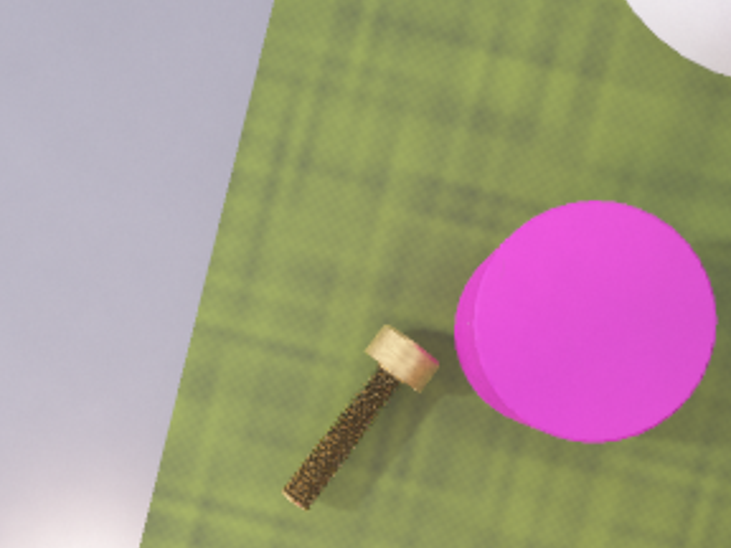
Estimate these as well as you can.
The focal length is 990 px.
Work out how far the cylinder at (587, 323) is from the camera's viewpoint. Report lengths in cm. 17.9
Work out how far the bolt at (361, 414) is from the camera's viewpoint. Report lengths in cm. 21.3
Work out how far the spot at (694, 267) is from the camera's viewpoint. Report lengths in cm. 17.9
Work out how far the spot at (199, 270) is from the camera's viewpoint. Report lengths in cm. 22.8
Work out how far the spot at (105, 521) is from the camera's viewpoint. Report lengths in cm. 22.3
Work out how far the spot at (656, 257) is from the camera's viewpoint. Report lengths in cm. 17.9
